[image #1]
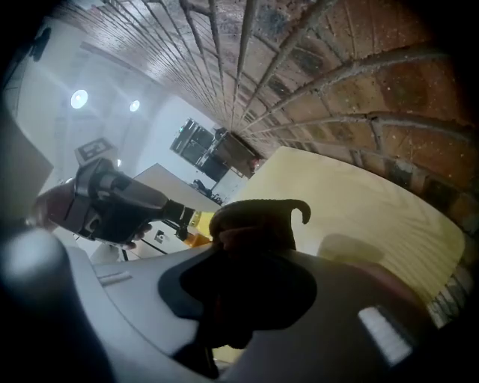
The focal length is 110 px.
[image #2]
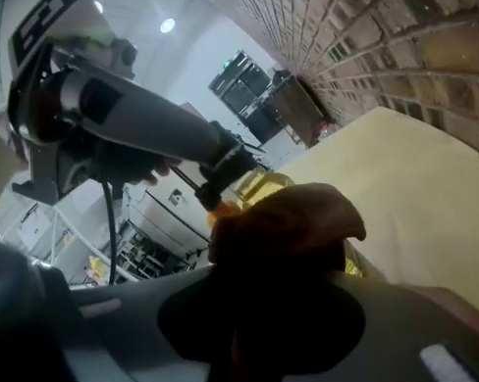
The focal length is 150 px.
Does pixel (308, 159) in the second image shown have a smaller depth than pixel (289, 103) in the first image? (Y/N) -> N
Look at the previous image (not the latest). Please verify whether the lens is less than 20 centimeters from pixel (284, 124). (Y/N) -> N
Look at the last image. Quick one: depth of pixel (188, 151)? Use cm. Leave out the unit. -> 7
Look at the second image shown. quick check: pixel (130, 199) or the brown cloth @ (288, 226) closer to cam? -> brown cloth @ (288, 226)
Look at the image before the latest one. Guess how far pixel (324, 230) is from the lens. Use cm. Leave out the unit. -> 15
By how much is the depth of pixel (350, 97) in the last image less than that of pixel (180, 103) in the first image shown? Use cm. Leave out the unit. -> 346
